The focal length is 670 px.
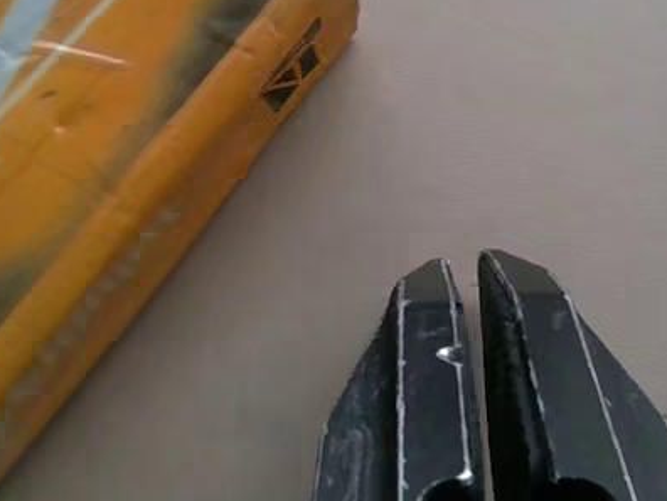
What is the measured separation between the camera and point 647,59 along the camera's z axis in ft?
0.383

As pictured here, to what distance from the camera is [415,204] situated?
112 millimetres

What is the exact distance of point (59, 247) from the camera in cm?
8.8

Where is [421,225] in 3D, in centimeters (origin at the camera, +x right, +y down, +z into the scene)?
(1.5, -0.4, 11.0)

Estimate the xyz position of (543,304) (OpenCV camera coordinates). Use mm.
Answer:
(24, 6, 75)

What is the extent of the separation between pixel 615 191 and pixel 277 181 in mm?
58

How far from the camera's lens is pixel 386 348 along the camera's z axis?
7.2 centimetres

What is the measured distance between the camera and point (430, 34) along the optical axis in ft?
0.402

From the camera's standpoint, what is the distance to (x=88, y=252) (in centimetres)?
8.8

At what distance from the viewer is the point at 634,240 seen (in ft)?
0.348

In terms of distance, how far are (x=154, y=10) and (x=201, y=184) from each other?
0.088 ft

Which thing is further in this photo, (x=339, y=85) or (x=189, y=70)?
(x=339, y=85)

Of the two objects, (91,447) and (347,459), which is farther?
(91,447)

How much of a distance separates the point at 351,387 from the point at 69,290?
0.040 metres

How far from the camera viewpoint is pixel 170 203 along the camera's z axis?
95mm

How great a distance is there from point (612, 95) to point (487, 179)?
2.9 centimetres

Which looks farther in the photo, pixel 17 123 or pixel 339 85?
pixel 339 85
